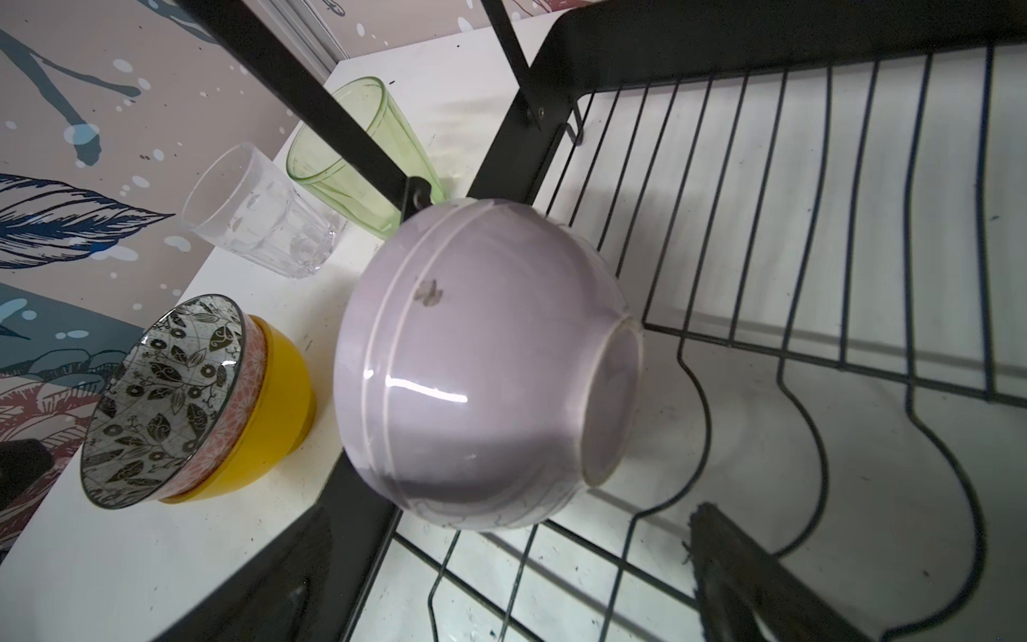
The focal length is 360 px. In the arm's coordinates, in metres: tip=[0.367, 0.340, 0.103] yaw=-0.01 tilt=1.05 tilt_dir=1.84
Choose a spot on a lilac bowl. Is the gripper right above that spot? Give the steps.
Lilac bowl: pixel (490, 349)
Spot straight below the gripper: (512, 521)
Offset right in the picture ≈ 0.008 m (measured in the arm's xy plane; from this camera angle, the point appears left of the landing spot)
Offset up in the picture ≈ 0.034 m
Picture right, in the arm's axes = (cos(yaw), sin(yaw)) = (cos(-0.01), sin(-0.01)) = (1.000, -0.010)
Picture up, in the arm's axes = (-sin(yaw), cos(yaw)) = (0.010, 1.000)
Move = offset right · picture right + offset up · picture up = 0.008 · (1.000, -0.010) + 0.034 · (0.010, 1.000) = (0.008, 0.034) m
New position = tip + move = (0.367, 0.340) + (0.008, 0.034) = (0.375, 0.374) m
Distance to move = √(0.008² + 0.034²) = 0.035 m
Lined up (within 0.02 m)? 0.035 ≥ 0.02, so no
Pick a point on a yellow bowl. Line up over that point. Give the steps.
Yellow bowl: pixel (280, 422)
Spot straight below the gripper: (512, 521)
Offset right in the picture ≈ -0.179 m
Offset up in the picture ≈ 0.053 m
Picture right, in the arm's axes = (cos(yaw), sin(yaw)) = (cos(-0.01), sin(-0.01)) = (1.000, -0.010)
Picture up, in the arm's axes = (-sin(yaw), cos(yaw)) = (0.010, 1.000)
Move = offset right · picture right + offset up · picture up = -0.179 · (1.000, -0.010) + 0.053 · (0.010, 1.000) = (-0.178, 0.055) m
New position = tip + move = (0.367, 0.340) + (-0.178, 0.055) = (0.189, 0.395) m
Distance to move = √((-0.178)² + 0.055²) = 0.186 m
Lined up already (within 0.02 m)? 0.186 ≥ 0.02, so no
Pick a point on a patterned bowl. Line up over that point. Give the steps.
Patterned bowl: pixel (183, 389)
Spot straight below the gripper: (512, 521)
Offset right in the picture ≈ -0.269 m
Offset up in the picture ≈ 0.081 m
Picture right, in the arm's axes = (cos(yaw), sin(yaw)) = (cos(-0.01), sin(-0.01)) = (1.000, -0.010)
Picture up, in the arm's axes = (-sin(yaw), cos(yaw)) = (0.010, 1.000)
Move = offset right · picture right + offset up · picture up = -0.269 · (1.000, -0.010) + 0.081 · (0.010, 1.000) = (-0.268, 0.084) m
New position = tip + move = (0.367, 0.340) + (-0.268, 0.084) = (0.099, 0.424) m
Distance to move = √((-0.268)² + 0.084²) = 0.281 m
Lined up already (within 0.02 m)? 0.281 ≥ 0.02, so no
